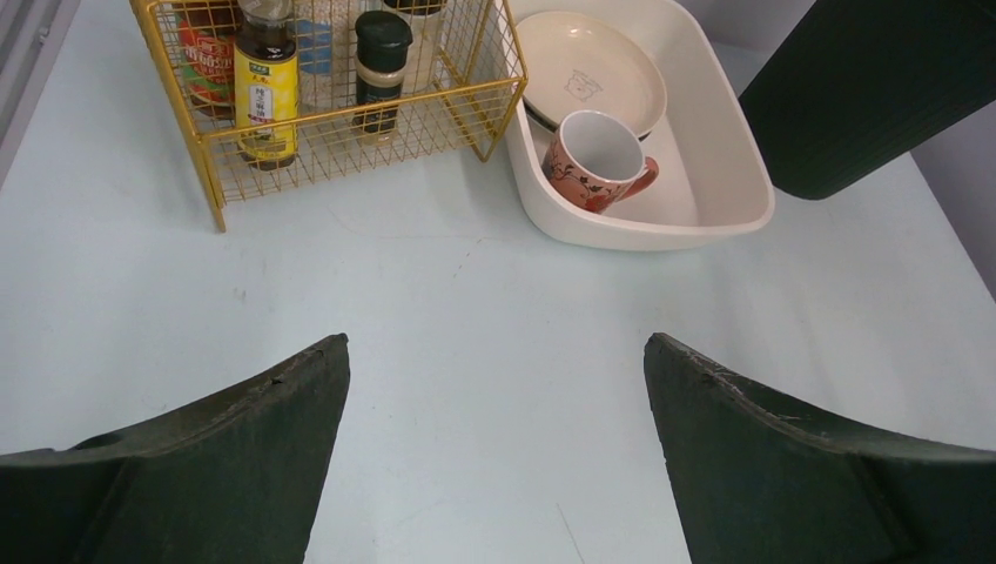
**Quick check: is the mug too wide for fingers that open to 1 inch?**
Yes.

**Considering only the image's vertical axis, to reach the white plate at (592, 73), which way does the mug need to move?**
Up.

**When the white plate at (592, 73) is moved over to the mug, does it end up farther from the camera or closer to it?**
Closer.

